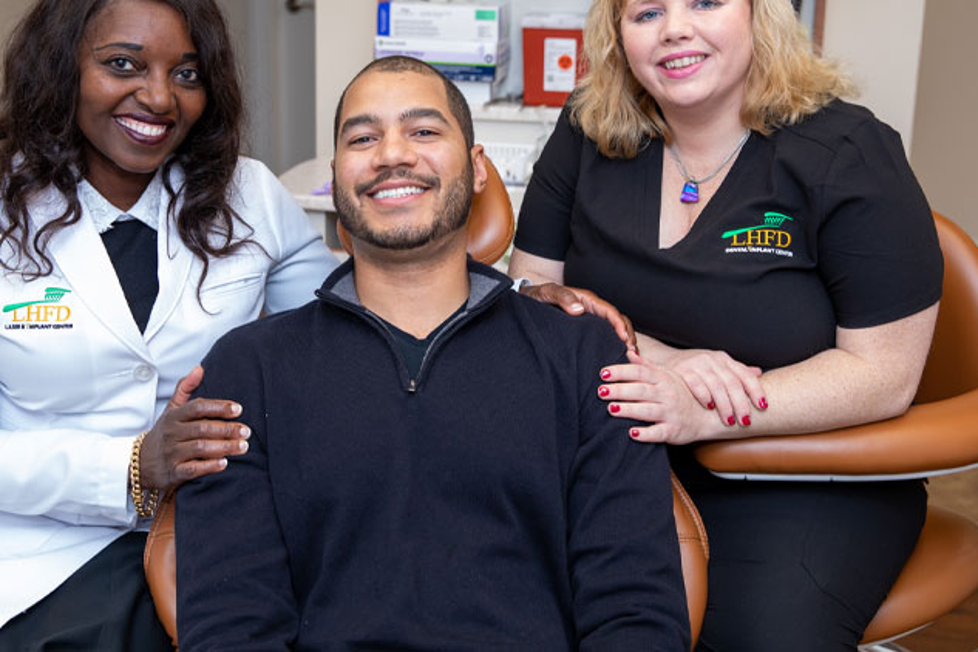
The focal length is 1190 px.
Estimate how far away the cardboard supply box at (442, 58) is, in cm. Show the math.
Opposite edges: (374, 56), (504, 63)
Real span: about 33.0 cm
Span in pixels = sqrt((504 - 374)^2 + (63 - 56)^2) = 130 px
Depth = focal length * real span / span in pixels = 1190 * 33.0 / 130 = 302.1 cm
